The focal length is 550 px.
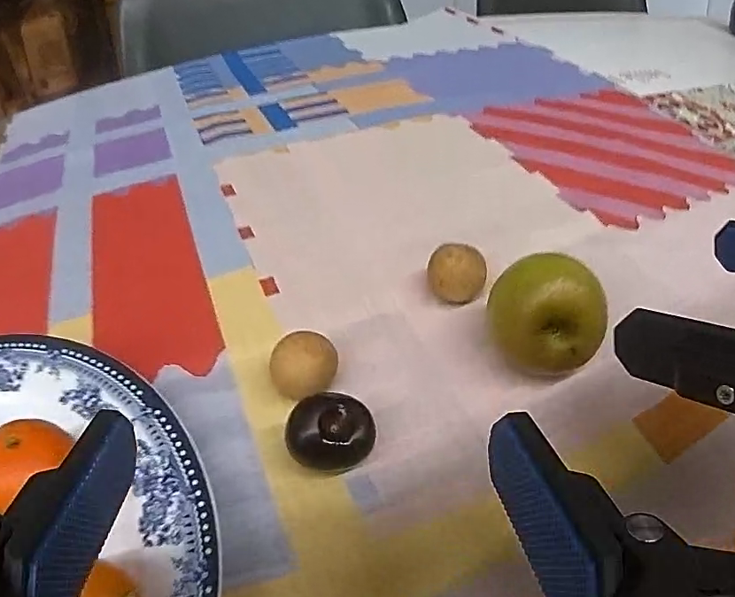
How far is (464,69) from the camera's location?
48.7cm

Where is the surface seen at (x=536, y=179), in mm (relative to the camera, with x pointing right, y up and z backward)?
(110, 75, -334)

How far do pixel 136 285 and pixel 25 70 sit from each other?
3.694ft

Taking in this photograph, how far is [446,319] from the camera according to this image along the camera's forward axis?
24.3 centimetres

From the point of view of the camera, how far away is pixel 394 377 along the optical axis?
0.718 ft

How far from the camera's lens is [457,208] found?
0.309 m

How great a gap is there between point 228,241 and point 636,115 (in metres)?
0.361

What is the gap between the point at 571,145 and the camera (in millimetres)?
369

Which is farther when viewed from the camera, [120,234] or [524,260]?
[120,234]

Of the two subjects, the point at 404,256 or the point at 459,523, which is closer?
the point at 459,523

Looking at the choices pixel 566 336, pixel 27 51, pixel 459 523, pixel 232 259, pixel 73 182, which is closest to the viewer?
pixel 459 523

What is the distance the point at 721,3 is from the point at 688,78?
5.174 ft

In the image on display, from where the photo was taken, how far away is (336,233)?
29.1 centimetres

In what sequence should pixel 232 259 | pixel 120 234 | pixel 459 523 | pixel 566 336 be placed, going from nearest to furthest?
pixel 459 523, pixel 566 336, pixel 232 259, pixel 120 234

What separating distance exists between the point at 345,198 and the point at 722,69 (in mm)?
598

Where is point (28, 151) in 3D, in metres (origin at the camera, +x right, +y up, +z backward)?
(-0.294, 0.128, -0.397)

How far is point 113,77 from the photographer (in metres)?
1.102

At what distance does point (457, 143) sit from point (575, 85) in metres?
0.188

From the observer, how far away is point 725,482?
17.3 centimetres

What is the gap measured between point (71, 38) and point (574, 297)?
1250mm

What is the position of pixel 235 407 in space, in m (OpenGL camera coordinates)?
(-0.052, -0.044, -0.208)

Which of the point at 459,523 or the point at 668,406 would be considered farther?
the point at 668,406

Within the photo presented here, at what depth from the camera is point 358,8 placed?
2.062 feet
